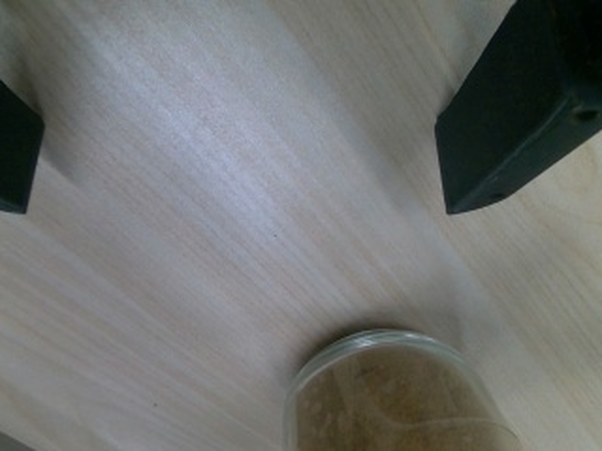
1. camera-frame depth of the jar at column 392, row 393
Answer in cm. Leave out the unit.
14.7
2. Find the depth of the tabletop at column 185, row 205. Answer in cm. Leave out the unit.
14.4
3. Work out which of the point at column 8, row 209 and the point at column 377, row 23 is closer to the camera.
point at column 8, row 209
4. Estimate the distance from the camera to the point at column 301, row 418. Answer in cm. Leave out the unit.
15.7
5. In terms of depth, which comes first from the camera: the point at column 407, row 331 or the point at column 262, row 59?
point at column 262, row 59
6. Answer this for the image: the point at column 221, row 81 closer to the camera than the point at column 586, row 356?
Yes.
